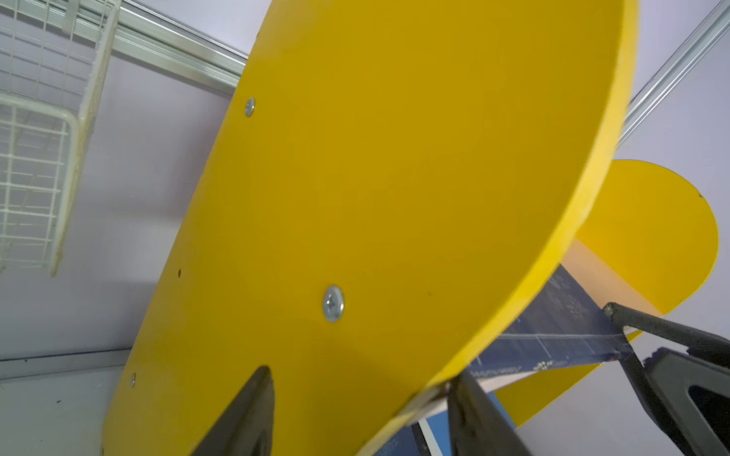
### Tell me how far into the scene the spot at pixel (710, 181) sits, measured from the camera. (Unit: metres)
0.568

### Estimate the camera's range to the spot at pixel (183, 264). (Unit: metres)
0.239

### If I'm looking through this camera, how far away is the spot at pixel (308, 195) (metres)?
0.129

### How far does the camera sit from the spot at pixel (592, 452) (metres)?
0.676

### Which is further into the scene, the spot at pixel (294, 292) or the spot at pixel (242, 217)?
spot at pixel (242, 217)

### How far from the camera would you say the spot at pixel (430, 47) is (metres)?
0.091

